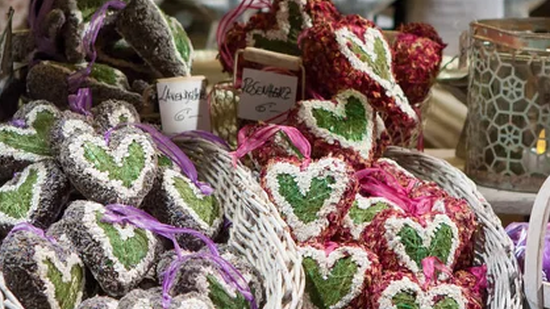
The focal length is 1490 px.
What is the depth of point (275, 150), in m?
1.58
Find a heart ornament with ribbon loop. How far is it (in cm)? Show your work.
Position in the image: (357, 67)
Endpoints: (311, 28), (417, 124)
Size in the image = sqrt((417 - 311)^2 + (124 - 28)^2) = 143 px
Physical size ≈ 15.3 cm
Distance from the camera = focal length * physical size / size in the image = 1490 * 15.3 / 143 = 159.4 cm
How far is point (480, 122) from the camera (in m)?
1.80
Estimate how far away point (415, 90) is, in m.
1.70
